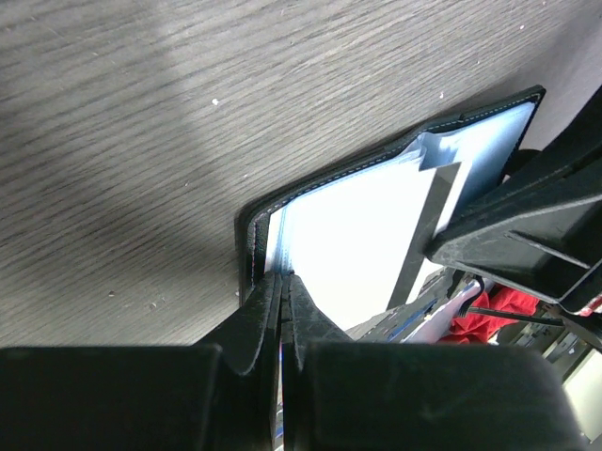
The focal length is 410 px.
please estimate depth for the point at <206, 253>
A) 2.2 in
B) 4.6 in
B) 4.6 in
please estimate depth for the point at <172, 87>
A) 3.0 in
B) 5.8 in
A) 3.0 in
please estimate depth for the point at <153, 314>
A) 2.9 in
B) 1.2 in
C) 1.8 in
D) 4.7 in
D) 4.7 in
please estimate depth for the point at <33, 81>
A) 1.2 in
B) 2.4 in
B) 2.4 in
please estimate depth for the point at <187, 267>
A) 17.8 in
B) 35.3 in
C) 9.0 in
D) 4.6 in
D) 4.6 in
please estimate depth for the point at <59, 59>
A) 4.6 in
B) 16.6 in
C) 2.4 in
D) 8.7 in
C) 2.4 in
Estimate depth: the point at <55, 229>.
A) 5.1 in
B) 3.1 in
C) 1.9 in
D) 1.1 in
B) 3.1 in
